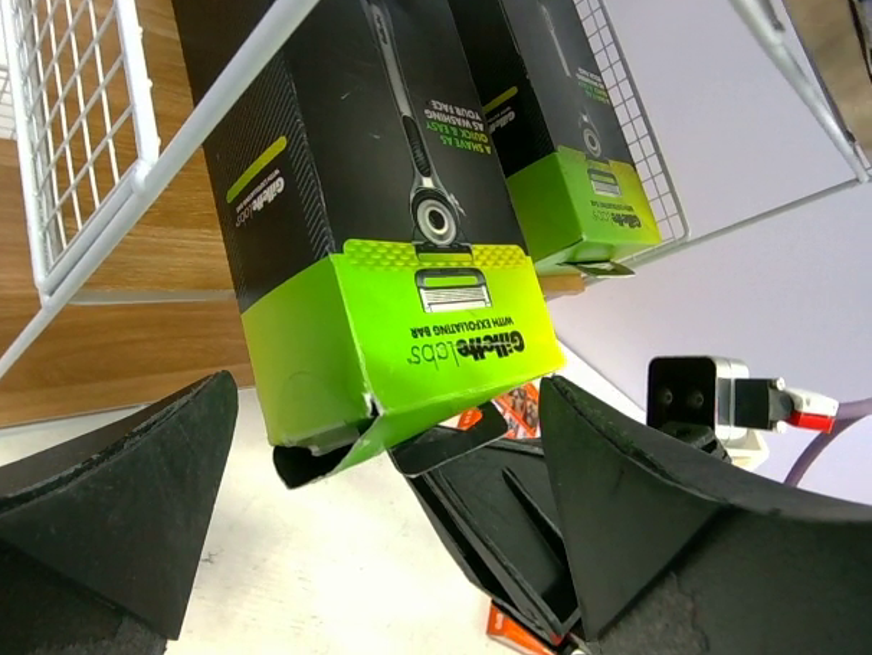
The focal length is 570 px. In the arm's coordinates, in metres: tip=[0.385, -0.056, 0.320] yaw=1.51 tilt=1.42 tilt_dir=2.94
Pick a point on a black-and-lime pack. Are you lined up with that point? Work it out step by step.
Black-and-lime pack: at (393, 308)
Spot straight below the gripper: (389, 384)
Gap right in the picture ≈ -0.001 m
Gap up in the picture ≈ 0.022 m
Picture right, in the arm's axes = (cos(yaw), sin(yaw)) = (cos(1.51), sin(1.51)) = (0.061, 0.998)
Picture up, in the arm's axes = (-sin(yaw), cos(yaw)) = (-0.998, 0.061)
Move = gap right × picture right + gap up × picture up = -0.001 × (0.061, 0.998) + 0.022 × (-0.998, 0.061) = (-0.022, 0.000) m
New position = tip + move = (0.385, -0.056) + (-0.022, 0.000) = (0.363, -0.056) m
Distance to move = √((-0.022)² + 0.000²) = 0.022 m
Lined up (within 0.02 m)? 0.022 ≥ 0.02, so no
